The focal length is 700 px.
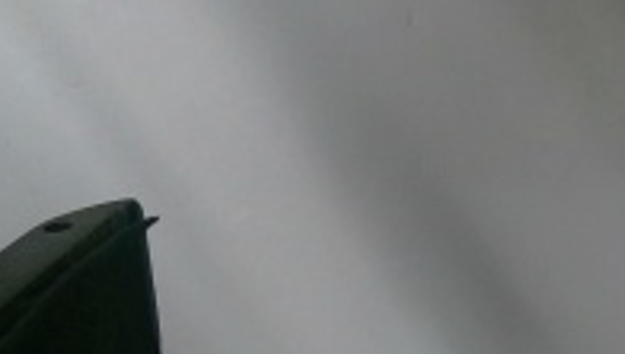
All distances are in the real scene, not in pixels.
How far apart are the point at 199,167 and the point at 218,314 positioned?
0.133ft

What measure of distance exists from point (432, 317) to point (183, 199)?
0.246ft

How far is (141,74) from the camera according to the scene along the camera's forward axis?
195 millimetres

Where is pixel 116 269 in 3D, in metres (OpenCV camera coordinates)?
(-0.022, 0.011, 0.086)

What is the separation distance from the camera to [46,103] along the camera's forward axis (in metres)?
0.197

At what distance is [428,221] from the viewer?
18.9cm

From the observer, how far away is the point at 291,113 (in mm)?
192

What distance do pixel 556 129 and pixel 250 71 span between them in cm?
8.5

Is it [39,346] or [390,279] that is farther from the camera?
[390,279]

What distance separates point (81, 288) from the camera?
0.257ft

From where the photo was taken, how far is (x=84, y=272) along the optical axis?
0.259 ft

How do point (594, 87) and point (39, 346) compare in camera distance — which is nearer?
point (39, 346)

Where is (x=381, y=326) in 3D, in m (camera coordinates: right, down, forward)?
(0.019, 0.042, 0.192)

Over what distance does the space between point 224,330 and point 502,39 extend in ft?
0.361

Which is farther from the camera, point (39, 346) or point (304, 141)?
point (304, 141)

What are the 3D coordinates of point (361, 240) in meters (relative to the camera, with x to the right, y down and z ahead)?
(0.014, 0.018, 0.191)

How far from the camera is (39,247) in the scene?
0.081 meters

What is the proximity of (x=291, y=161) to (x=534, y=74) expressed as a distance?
0.070m

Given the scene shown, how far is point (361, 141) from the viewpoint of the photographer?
190 mm

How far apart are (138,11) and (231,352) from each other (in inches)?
3.72

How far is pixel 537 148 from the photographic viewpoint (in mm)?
185
